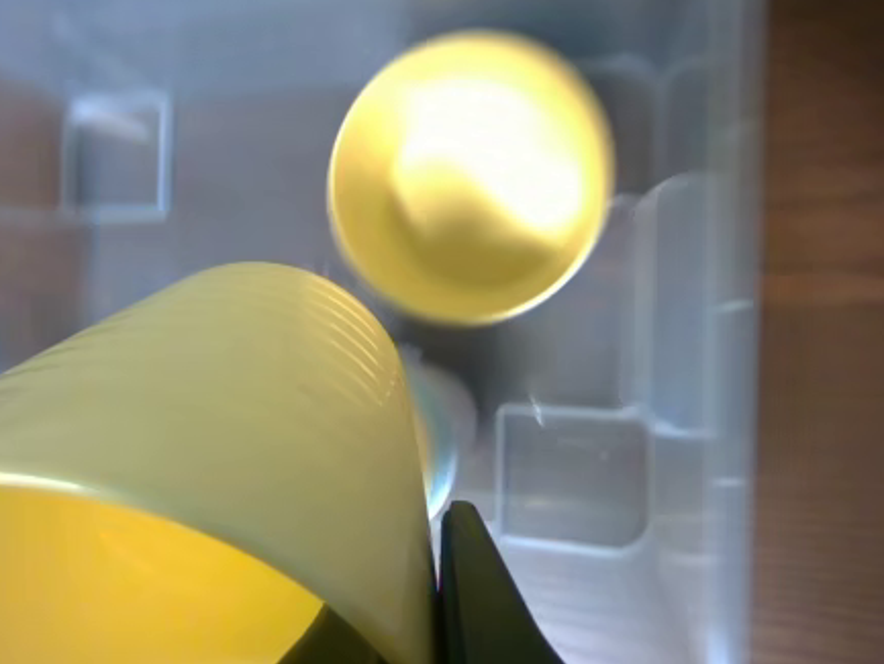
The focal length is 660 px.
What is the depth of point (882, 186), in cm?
29.2
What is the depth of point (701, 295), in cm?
31.5
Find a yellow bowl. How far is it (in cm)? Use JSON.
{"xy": [470, 184], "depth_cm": 31.2}
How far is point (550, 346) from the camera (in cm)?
33.3
